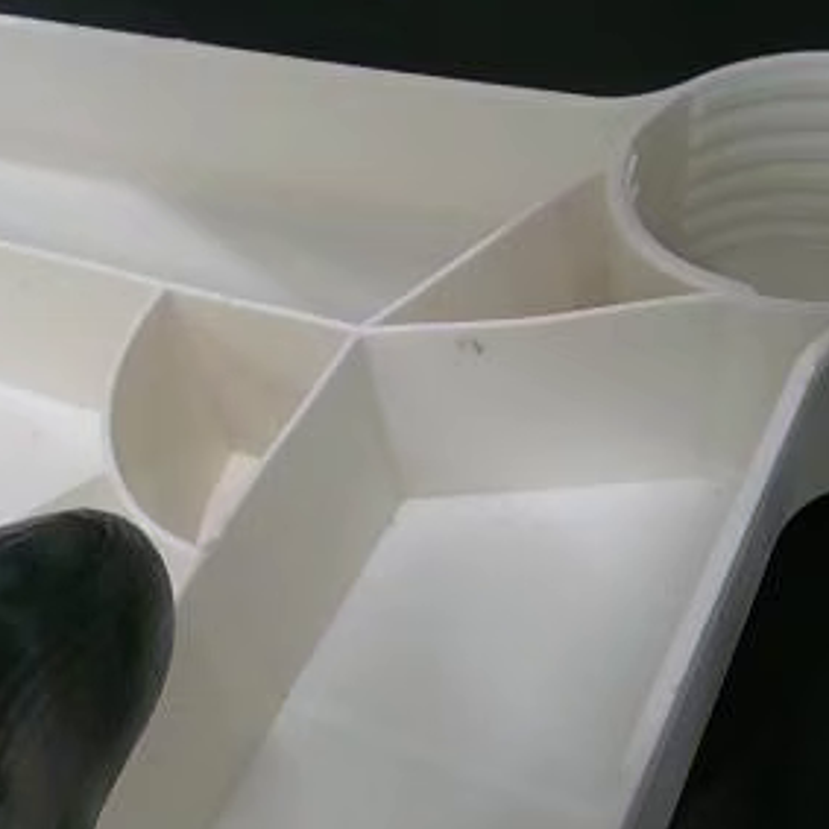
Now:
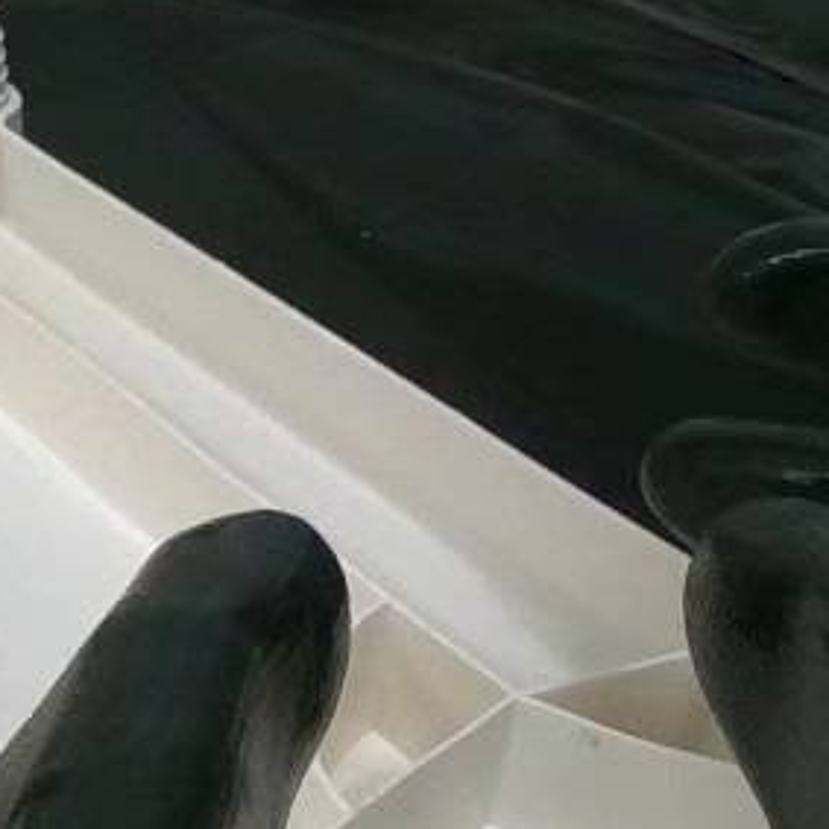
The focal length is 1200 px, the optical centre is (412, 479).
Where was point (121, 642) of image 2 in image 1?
on the gripper
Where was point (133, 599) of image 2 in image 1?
on the gripper
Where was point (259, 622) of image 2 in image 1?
on the gripper
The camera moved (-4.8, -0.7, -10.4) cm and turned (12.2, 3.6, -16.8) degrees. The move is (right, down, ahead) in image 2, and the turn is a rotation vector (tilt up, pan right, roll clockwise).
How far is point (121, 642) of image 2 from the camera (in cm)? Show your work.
In image 1: it moves with the camera, so can't triangulate
Depth ~ 7.5 cm
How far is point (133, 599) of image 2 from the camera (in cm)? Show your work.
In image 1: it moves with the camera, so can't triangulate
Depth ~ 8.1 cm
